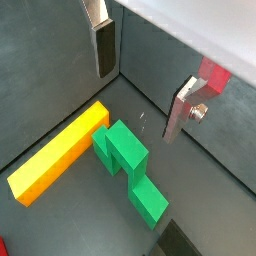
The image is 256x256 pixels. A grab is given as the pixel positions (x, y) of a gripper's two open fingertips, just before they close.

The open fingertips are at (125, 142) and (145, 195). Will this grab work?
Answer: No

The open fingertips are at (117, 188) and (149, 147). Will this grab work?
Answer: Yes

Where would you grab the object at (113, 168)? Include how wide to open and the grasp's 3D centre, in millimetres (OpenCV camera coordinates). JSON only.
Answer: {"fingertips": [[116, 178], [149, 154]], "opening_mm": 60, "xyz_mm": [13, 42, 240]}

